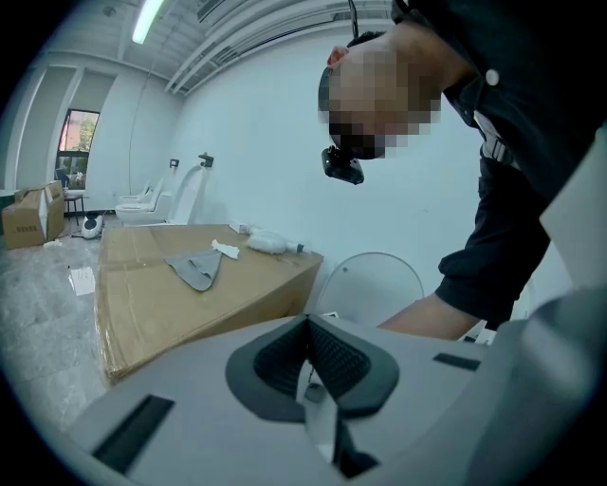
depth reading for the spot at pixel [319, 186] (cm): 73.0
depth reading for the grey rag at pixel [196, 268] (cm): 34.0
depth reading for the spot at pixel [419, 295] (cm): 38.9
